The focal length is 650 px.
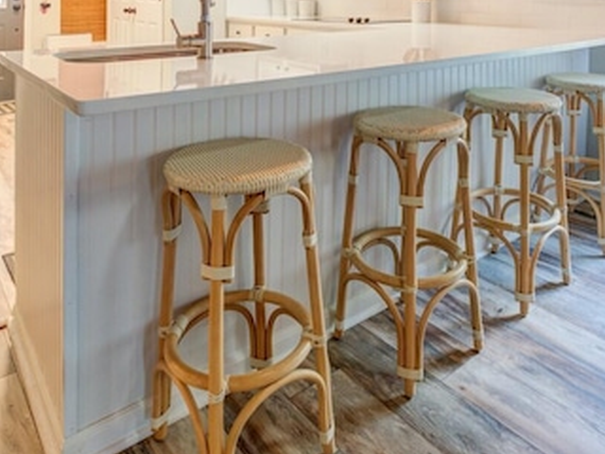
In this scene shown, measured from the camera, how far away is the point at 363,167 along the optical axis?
7.11 feet

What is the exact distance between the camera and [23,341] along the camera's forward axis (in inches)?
80.9

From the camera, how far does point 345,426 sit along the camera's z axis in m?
1.77

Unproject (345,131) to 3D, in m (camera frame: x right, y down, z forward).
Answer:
(0.14, -0.31, 2.06)

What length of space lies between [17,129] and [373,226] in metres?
1.18

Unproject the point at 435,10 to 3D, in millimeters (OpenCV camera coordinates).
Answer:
(862, -1399, 4088)

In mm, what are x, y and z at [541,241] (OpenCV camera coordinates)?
(873, 50, 2335)

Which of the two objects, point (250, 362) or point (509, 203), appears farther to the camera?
point (509, 203)

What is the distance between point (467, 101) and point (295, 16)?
334 centimetres

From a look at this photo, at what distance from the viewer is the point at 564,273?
2578 millimetres

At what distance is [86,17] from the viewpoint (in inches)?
266

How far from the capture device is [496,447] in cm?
167

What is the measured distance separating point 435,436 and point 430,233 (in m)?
0.68

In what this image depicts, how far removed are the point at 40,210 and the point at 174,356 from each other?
0.55 m

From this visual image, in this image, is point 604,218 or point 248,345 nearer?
point 248,345

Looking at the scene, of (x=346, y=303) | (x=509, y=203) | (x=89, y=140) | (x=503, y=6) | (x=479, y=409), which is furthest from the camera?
(x=503, y=6)

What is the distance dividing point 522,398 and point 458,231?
0.75 metres

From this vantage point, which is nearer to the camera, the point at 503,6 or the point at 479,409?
the point at 479,409

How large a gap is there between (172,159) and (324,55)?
84cm

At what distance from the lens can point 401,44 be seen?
8.36 feet

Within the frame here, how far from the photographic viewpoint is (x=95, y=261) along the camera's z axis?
158 centimetres

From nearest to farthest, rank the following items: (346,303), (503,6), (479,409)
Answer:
(479,409) < (346,303) < (503,6)

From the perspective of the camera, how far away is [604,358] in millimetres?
2053
